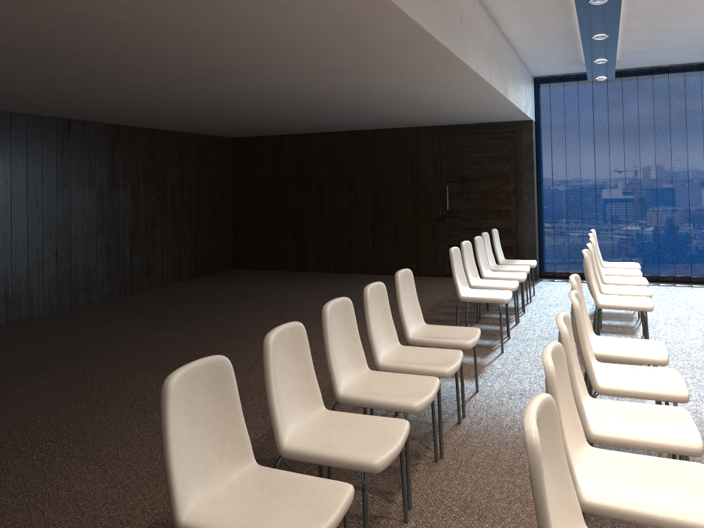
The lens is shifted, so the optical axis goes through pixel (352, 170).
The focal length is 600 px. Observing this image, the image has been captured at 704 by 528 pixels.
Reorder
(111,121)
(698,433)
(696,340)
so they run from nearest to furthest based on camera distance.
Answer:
(698,433)
(696,340)
(111,121)

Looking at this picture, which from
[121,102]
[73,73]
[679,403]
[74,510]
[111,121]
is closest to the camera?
[74,510]

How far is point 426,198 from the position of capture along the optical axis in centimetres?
984

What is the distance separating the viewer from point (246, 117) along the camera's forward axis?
26.6ft

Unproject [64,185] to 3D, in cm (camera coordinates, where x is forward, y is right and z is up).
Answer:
(779, -371, -19)

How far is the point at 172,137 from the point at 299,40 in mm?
6360

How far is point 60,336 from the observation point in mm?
6283

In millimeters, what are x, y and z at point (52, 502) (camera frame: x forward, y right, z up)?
(2921, -1451, -1609)

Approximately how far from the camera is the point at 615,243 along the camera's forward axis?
8.95 meters

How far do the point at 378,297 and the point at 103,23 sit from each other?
2.31 metres

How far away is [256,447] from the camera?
350cm

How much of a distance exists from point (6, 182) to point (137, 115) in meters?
1.68

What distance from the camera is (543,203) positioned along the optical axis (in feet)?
30.7

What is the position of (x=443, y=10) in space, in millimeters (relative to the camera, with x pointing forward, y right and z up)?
(4142, 626, 1102)

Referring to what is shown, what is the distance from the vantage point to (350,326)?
3.34m

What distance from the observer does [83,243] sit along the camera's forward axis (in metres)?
8.04

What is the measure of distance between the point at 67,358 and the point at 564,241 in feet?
22.9

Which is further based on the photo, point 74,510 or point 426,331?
point 426,331

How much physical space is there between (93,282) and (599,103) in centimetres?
771

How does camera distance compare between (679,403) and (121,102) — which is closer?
(679,403)

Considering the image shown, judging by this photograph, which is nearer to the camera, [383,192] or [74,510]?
[74,510]

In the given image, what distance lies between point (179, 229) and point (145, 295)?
1517mm

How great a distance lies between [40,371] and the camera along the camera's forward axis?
16.6 feet
